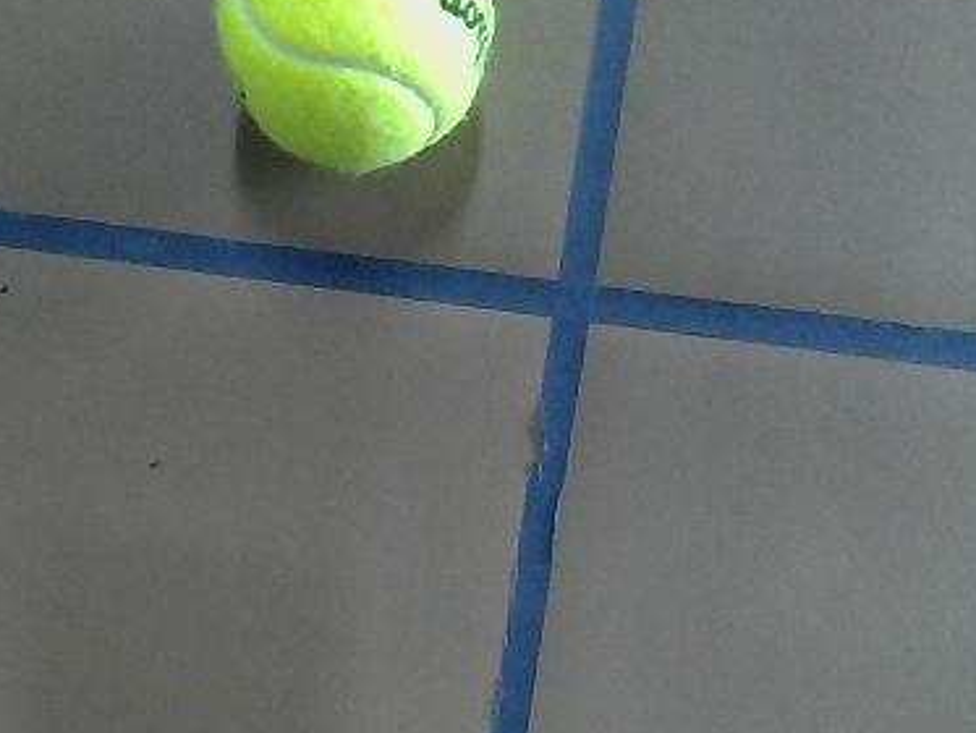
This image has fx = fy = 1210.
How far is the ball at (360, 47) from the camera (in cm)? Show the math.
True size ≈ 6.3 cm
Endpoints: (221, 47), (490, 47)
Size in the image = 490 - 221 = 269 px
Distance = focal length · true size / size in the image = 1210 · 6.3 / 269 = 28.3 cm
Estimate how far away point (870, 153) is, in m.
0.321
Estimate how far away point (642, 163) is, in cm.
32.6
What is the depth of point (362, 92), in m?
0.275
